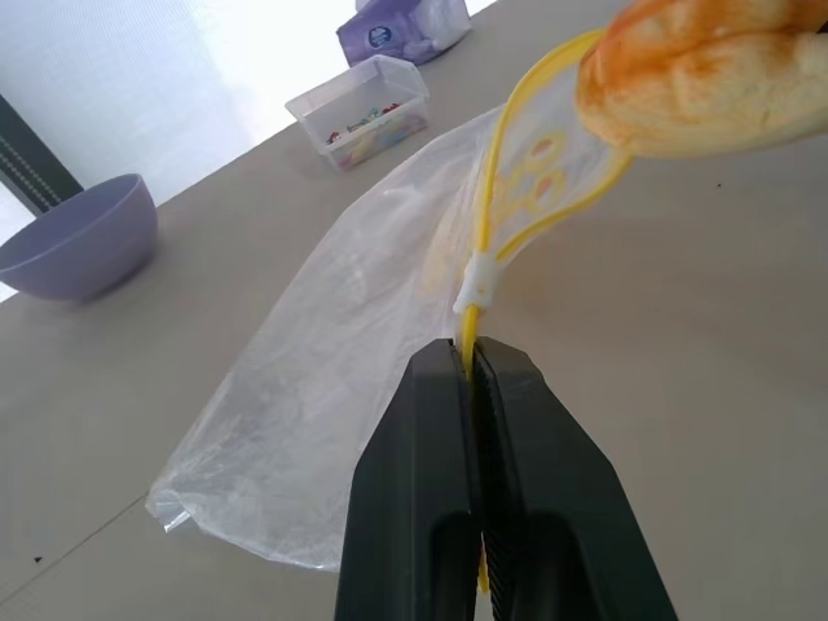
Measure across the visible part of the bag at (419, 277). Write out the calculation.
Actual span ≈ 19.2 cm
Opposite edges: (230, 540), (595, 34)
Span in pixels = √((595 - 230)² + (540 - 34)²) = 624 px
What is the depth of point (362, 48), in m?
0.54
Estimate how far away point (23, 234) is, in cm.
43.8
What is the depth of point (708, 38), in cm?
11.2
